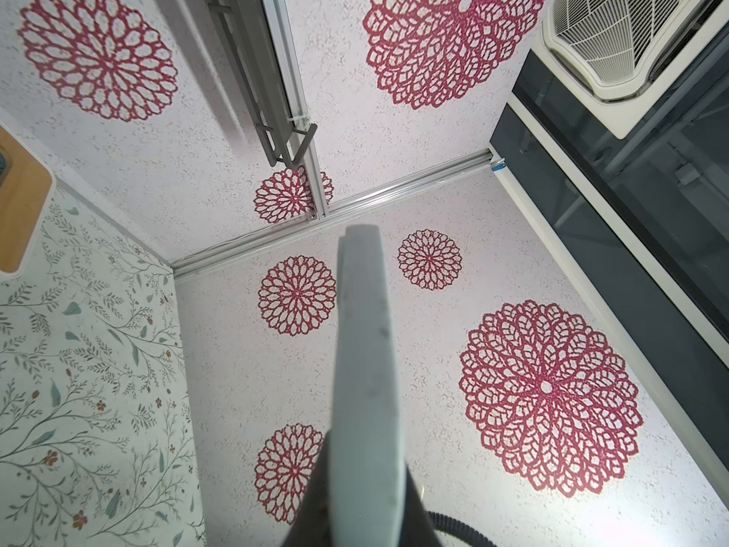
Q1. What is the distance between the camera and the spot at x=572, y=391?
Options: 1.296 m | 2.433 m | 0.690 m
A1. 0.690 m

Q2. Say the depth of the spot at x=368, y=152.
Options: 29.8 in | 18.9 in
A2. 29.8 in

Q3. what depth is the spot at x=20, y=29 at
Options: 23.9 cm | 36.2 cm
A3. 36.2 cm

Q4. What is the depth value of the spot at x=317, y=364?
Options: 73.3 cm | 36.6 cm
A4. 73.3 cm

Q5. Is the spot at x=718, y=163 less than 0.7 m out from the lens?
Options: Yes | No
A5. No

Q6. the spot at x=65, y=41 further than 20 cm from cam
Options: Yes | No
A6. Yes

